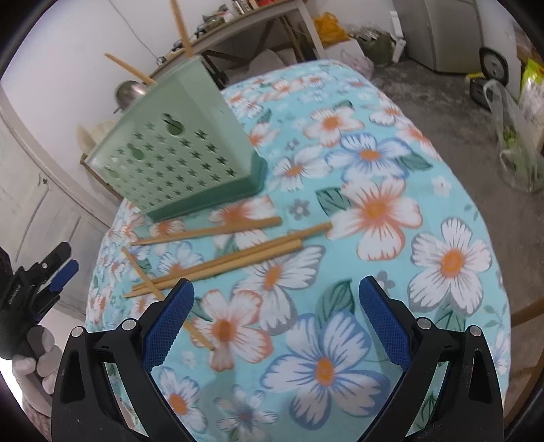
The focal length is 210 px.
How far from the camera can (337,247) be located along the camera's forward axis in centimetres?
13.8

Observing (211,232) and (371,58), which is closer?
(211,232)

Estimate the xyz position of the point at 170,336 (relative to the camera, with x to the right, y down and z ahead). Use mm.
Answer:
(-48, 51, 75)

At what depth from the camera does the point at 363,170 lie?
0.157 meters

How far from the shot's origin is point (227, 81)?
1.173m

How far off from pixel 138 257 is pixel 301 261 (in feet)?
0.702

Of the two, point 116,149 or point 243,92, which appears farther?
point 243,92

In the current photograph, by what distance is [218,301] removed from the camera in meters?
0.151

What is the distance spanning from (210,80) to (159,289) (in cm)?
20.6

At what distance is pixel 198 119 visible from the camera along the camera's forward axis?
0.141 metres

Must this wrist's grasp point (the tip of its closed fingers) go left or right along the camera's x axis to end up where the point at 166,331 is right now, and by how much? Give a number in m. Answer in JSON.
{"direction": "left", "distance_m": 0.050}

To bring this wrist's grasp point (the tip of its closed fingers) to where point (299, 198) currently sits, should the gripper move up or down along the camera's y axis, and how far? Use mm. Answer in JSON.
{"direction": "up", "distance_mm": 58}

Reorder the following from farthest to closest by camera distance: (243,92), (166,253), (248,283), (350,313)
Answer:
(243,92) → (166,253) → (248,283) → (350,313)

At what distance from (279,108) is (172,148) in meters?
0.167

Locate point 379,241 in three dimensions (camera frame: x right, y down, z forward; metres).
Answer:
(0.068, 0.012, 0.127)

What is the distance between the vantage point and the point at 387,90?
1.035 metres

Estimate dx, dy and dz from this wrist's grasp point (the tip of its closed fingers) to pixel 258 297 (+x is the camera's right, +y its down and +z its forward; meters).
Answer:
(-0.014, 0.015, 0.011)

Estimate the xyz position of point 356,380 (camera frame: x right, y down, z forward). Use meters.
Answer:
(0.044, 0.087, 0.085)

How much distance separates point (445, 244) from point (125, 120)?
267mm

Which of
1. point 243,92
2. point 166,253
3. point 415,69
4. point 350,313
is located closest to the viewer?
point 350,313

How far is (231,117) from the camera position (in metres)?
0.176

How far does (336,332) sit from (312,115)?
22.7 centimetres

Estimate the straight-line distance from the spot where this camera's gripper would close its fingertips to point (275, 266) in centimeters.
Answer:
2.1

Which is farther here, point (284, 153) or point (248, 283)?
point (284, 153)

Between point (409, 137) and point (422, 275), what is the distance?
13.4 centimetres

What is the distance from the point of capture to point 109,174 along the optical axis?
0.187 meters

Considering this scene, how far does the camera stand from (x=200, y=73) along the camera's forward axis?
0.131 m
